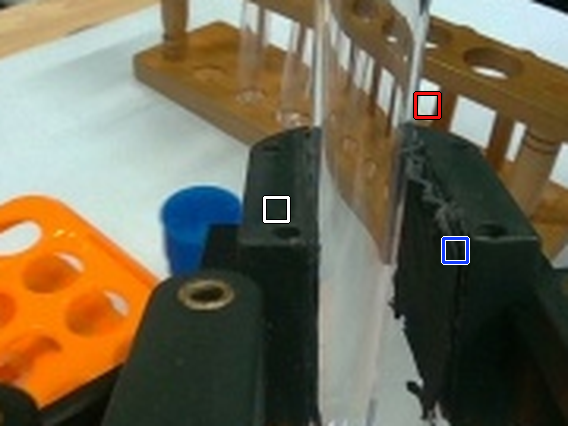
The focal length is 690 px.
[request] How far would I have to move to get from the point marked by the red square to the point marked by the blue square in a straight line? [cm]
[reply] ~32.0 centimeters
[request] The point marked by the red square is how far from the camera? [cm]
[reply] ~38.3 centimeters
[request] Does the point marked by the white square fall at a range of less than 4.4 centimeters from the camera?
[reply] no
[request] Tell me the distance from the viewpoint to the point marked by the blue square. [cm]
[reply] ~7.5 centimeters
